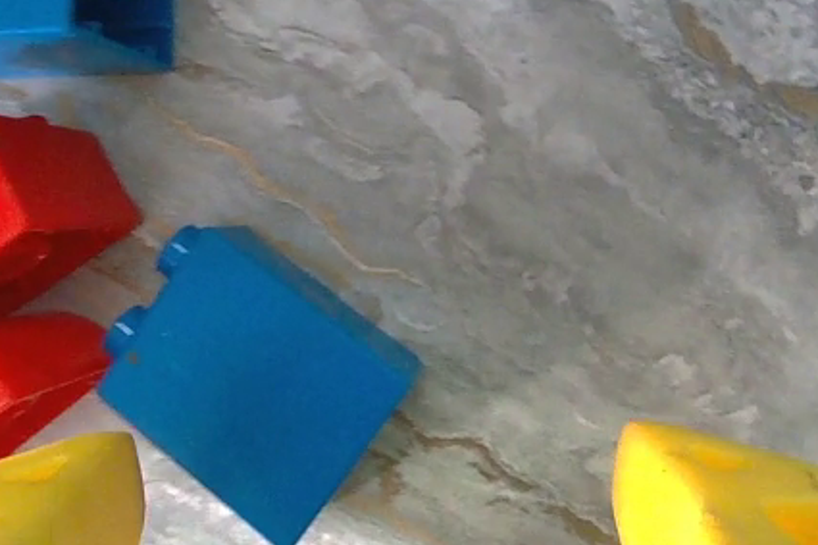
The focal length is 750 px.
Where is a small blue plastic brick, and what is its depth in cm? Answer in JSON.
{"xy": [249, 372], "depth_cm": 10.9}
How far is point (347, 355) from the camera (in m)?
0.106
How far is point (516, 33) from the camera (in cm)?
11.9
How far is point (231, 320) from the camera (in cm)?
10.9
